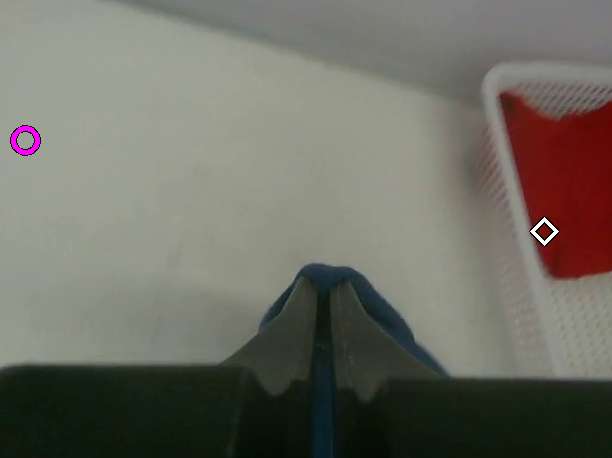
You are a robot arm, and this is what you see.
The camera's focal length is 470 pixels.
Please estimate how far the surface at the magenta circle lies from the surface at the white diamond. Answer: 515 millimetres
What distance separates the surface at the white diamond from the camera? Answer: 469 millimetres
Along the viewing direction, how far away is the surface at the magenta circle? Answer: 440 millimetres
